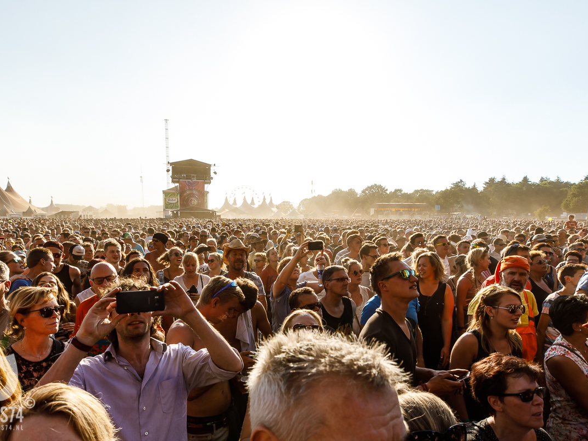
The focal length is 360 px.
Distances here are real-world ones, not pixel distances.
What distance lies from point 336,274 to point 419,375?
1.41 meters

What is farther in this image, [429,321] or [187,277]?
[187,277]

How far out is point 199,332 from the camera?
213 cm

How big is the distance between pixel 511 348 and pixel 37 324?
3826 millimetres

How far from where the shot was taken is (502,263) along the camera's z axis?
433 centimetres

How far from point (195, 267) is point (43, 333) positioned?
249 cm

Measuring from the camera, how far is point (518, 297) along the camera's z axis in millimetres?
3100

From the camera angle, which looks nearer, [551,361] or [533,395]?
[533,395]

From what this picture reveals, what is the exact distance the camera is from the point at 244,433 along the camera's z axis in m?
2.15

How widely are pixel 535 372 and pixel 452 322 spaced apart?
218cm

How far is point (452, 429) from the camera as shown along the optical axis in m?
1.54

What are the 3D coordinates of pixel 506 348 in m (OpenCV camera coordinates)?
(1.80, 1.08, 3.07)

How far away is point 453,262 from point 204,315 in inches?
231

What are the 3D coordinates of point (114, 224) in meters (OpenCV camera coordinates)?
(-13.75, 0.30, 27.08)

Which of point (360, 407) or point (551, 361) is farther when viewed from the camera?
point (551, 361)

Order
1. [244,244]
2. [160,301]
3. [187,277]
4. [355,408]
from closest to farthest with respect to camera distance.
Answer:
[355,408] → [160,301] → [187,277] → [244,244]

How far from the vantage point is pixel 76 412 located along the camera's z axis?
1.27 metres

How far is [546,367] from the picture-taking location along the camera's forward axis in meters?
2.96

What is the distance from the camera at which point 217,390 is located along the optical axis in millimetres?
2601

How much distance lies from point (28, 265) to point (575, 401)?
6.20m

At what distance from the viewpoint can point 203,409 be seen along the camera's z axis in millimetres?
2552

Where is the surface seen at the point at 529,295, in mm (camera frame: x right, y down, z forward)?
(2735, 870, 4216)

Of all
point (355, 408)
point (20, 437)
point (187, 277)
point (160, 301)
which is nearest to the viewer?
point (355, 408)
